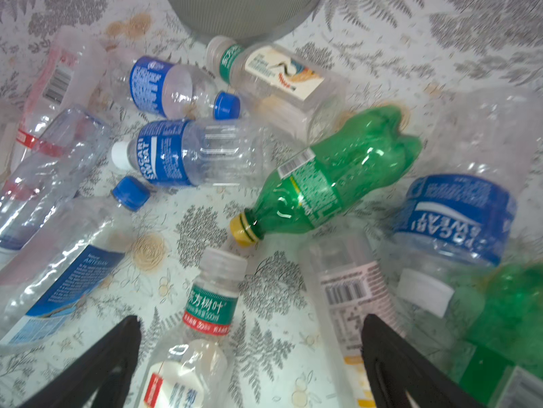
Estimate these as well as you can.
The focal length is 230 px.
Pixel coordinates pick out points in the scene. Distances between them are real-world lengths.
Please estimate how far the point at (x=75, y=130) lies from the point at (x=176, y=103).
It comes to 0.133 metres.
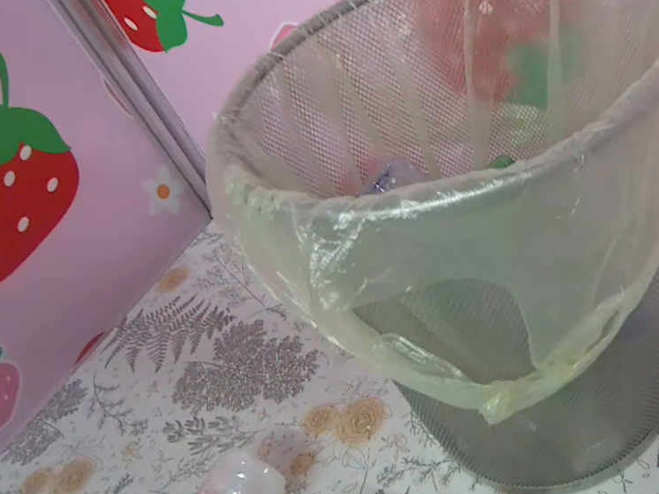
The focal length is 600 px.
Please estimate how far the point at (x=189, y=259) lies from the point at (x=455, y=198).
It comes to 0.653 metres.
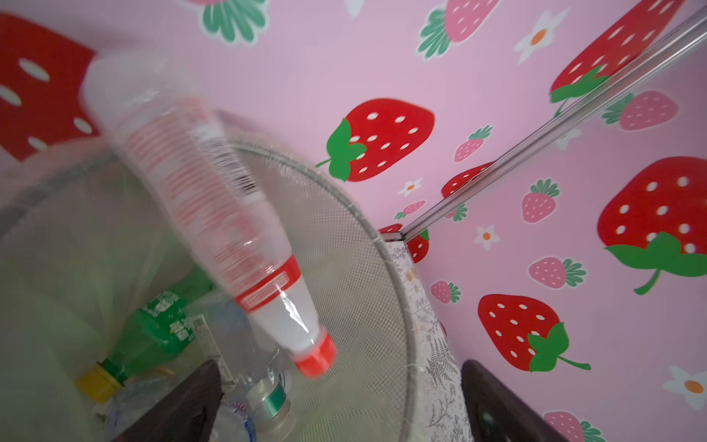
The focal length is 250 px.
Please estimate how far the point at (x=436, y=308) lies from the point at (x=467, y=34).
It comes to 0.663 metres.
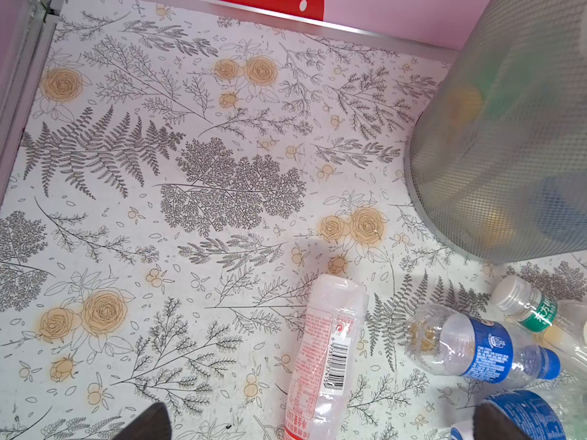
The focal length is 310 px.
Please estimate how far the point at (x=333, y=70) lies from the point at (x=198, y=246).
It comes to 0.265 metres.
